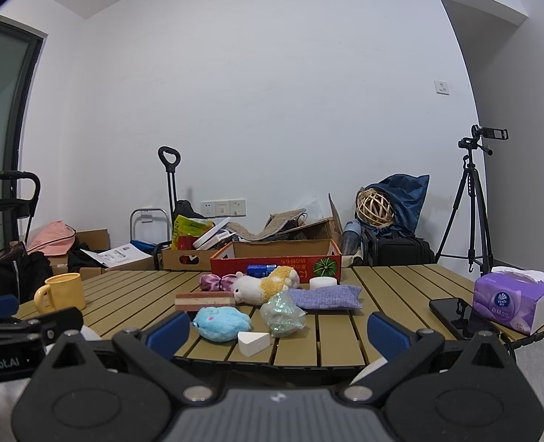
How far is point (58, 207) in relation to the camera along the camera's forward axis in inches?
64.85

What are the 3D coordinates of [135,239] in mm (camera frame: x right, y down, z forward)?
(-847, 100, 1548)

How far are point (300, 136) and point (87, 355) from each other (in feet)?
4.633

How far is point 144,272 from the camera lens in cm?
86.1

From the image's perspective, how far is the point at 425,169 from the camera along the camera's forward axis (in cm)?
126.7

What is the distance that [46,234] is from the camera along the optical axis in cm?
133.2

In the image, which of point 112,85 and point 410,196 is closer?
point 410,196

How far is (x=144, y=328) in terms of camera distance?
16.06 inches

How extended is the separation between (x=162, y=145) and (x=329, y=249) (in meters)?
1.191

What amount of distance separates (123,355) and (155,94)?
1.801 m

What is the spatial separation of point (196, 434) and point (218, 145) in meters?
1.503

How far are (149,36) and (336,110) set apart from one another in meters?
1.442

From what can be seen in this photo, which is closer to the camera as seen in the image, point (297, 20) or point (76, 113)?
point (297, 20)

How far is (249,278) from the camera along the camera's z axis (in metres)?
0.525

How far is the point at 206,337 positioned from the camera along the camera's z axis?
0.356 meters

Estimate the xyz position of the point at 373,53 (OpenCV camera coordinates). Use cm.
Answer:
(56.8, -98.3, 128.0)

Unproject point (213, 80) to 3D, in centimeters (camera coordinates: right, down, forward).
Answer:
(-34.6, -83.1, 143.5)

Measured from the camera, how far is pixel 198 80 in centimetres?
145.0

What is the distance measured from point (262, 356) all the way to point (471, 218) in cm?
113.5

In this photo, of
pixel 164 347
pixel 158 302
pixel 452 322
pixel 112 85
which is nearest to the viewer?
pixel 164 347

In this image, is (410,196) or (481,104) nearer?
(410,196)

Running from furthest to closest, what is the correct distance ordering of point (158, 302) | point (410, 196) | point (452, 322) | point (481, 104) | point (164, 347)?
point (481, 104), point (410, 196), point (158, 302), point (452, 322), point (164, 347)

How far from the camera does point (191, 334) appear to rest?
0.387 meters
